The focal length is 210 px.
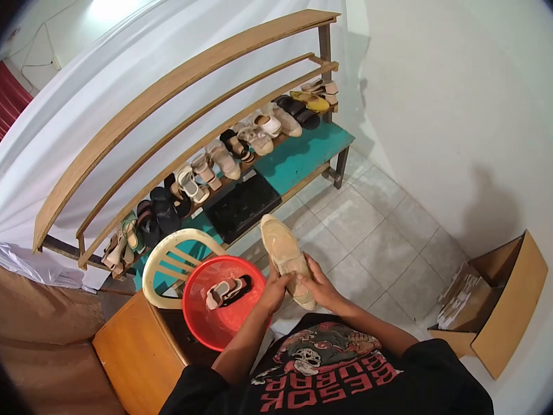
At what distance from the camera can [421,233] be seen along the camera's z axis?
4.500 feet

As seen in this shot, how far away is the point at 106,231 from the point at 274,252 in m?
0.70

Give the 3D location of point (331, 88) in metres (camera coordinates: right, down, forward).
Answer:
(0.265, -0.585, 0.904)

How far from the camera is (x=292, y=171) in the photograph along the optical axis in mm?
1117

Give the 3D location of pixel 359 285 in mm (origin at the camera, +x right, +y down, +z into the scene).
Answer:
(570, 546, 1333)

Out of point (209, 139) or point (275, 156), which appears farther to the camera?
point (275, 156)

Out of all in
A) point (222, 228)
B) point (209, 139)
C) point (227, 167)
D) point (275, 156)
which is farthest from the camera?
point (222, 228)

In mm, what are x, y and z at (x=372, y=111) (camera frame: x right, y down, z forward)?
(702, -712, 1353)

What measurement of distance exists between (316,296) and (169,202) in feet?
2.48

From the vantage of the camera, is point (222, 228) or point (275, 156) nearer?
point (275, 156)

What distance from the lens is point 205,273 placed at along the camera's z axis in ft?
3.39

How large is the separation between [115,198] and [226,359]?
66.60 inches

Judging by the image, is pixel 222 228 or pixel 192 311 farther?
pixel 222 228

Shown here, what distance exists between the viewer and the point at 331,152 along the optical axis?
112.9cm

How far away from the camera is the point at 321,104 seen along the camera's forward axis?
944mm

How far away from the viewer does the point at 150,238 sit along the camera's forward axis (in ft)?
2.67

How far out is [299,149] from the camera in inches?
45.96

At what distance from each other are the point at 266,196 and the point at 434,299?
55.76 inches

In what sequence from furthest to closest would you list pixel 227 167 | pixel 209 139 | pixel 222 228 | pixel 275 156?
1. pixel 222 228
2. pixel 275 156
3. pixel 227 167
4. pixel 209 139

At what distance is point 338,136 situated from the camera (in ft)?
3.80

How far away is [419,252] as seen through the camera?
1.33 meters

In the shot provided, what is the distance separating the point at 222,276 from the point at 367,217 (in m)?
1.13

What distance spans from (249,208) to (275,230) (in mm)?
512
